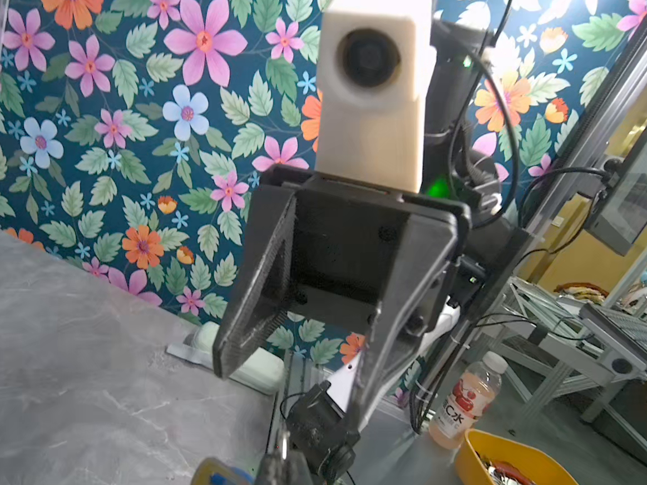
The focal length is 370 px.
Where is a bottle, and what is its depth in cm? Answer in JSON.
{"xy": [475, 390], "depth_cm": 69.3}
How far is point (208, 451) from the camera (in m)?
0.508
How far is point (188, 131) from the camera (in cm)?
69.5
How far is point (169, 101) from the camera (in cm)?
68.1
